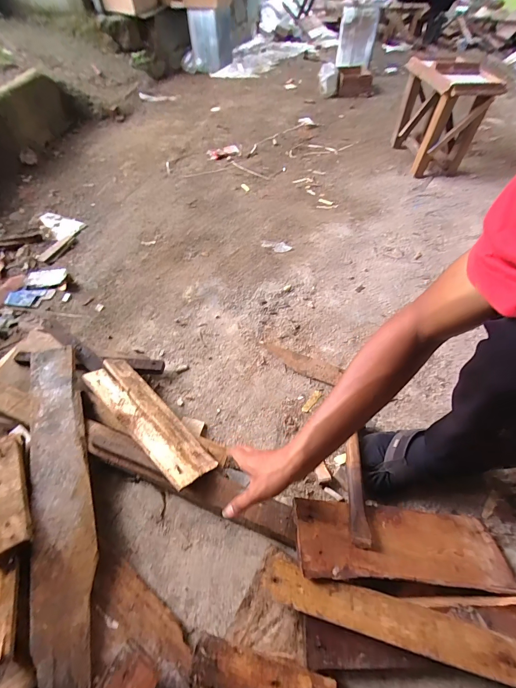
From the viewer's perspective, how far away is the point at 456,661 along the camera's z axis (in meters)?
0.352

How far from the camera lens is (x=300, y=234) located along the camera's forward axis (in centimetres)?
103.6

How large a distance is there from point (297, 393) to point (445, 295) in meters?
0.416

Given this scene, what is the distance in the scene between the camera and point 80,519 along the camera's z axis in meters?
0.462

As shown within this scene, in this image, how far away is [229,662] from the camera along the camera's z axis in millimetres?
371

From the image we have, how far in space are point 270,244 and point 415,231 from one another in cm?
50.9

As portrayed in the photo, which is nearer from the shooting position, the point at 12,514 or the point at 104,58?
the point at 12,514

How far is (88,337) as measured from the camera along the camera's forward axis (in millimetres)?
782

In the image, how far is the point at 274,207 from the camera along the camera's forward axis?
45.22 inches

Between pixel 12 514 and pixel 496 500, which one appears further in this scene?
pixel 496 500

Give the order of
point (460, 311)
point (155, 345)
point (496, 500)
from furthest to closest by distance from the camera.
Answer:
point (155, 345)
point (496, 500)
point (460, 311)

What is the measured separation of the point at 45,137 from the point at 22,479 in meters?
1.653

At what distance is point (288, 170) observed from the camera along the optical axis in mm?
1309

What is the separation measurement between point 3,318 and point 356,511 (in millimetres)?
963

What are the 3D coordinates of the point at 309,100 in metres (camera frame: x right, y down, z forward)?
(0.321, -1.503, 1.847)

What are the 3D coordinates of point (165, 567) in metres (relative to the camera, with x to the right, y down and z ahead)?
(-0.141, 0.342, 0.463)

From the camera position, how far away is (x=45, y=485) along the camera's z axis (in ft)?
1.587

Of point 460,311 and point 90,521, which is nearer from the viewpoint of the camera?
point 460,311

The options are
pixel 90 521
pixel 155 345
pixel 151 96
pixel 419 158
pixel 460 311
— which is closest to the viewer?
pixel 460 311

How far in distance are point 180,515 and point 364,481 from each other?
1.057 feet

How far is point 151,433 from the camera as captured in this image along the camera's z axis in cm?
53.4

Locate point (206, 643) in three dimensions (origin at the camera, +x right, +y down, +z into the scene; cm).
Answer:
(-6.4, 37.3, 38.0)

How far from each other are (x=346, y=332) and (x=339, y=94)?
185.7cm
